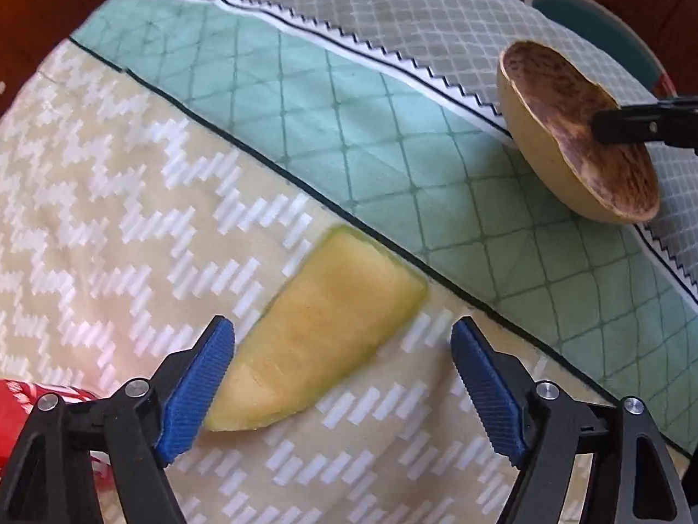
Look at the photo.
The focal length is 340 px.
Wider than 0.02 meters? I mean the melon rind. Yes.
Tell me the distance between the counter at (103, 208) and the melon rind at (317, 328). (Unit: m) About 0.115 meters.
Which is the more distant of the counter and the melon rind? The counter.
